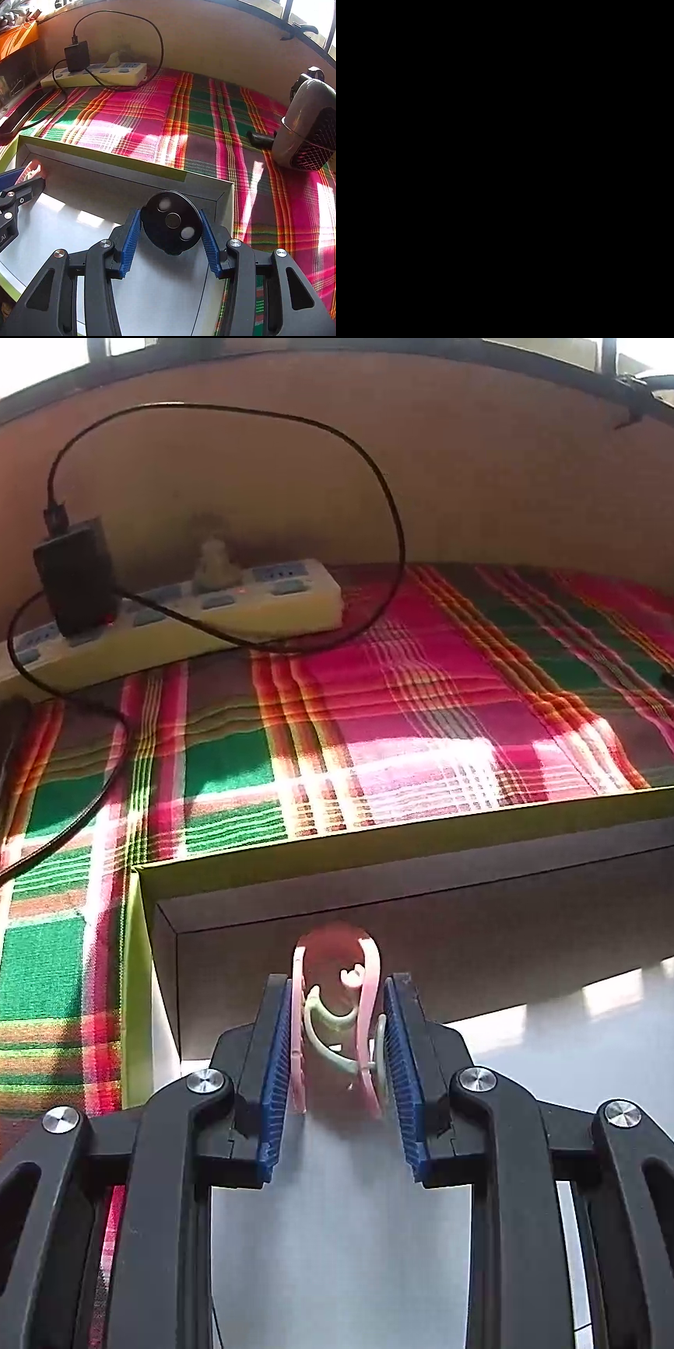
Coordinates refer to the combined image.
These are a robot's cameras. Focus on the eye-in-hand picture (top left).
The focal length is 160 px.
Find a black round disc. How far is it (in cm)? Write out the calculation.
Pixel: (171, 223)
Edges: (148, 199), (194, 245)
Size in pixels = √((194 - 148)² + (245 - 199)²) = 65 px
True size ≈ 4.5 cm
Depth = focal length · true size / size in pixels = 160 · 4.5 / 65 = 11.1 cm
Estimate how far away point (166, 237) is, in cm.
10.4
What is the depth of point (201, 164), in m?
0.170
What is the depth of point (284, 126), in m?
0.152
